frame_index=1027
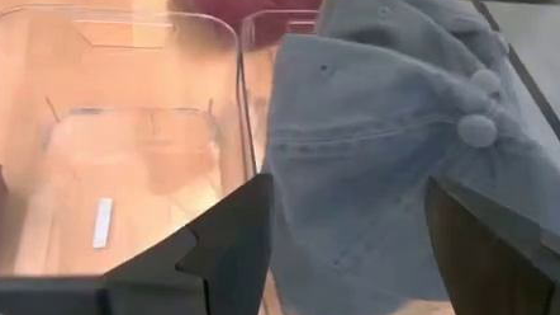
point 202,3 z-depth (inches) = 17.4
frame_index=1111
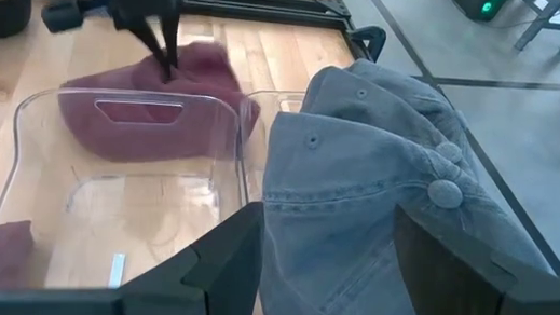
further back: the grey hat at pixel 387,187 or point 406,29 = point 406,29
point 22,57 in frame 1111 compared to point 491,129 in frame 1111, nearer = point 22,57 in frame 1111
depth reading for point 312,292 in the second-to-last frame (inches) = 9.0
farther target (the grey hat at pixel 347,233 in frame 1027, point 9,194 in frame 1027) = point 9,194 in frame 1027
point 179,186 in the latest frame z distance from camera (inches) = 15.3
